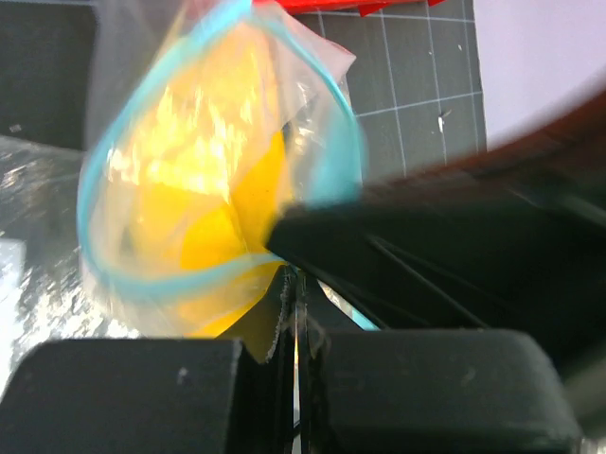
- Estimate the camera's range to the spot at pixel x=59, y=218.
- 24.1 cm.
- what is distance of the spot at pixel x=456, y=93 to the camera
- 56.0 cm.
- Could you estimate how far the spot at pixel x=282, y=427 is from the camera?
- 6.9 cm.
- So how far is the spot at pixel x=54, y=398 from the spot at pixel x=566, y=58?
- 72.8 cm.
